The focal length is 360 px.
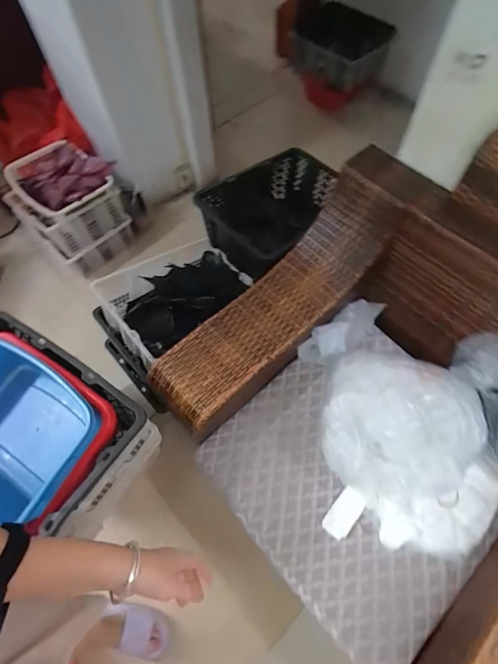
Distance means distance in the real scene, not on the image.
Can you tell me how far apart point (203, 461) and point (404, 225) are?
765mm

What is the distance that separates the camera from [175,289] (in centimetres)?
122.3

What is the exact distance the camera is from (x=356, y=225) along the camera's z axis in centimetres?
94.3

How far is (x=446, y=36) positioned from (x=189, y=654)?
1667 millimetres

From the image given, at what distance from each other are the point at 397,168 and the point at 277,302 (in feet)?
1.422

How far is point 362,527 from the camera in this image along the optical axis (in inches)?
34.15

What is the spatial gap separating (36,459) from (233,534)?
0.878 metres

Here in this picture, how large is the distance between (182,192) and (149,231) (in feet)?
1.383

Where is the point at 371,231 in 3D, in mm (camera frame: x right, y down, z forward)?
(311, -255, 926)

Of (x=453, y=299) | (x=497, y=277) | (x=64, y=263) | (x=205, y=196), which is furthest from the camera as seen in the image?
(x=64, y=263)

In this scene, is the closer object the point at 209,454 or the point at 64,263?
the point at 209,454

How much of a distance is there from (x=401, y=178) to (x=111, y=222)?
3.980 ft

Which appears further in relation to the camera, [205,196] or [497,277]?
[205,196]

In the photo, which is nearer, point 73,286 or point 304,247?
point 304,247

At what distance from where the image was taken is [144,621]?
1.090m

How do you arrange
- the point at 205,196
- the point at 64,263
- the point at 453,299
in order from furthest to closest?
1. the point at 64,263
2. the point at 205,196
3. the point at 453,299

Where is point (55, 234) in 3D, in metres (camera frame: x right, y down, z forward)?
(-0.783, -0.396, 1.476)

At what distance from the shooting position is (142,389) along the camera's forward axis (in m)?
1.242

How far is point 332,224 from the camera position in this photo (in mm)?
976

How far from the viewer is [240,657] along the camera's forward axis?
1.061 meters

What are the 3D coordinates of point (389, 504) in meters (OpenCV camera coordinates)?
(0.336, 0.413, 0.872)

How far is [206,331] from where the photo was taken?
3.085 ft

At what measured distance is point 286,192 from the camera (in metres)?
1.392
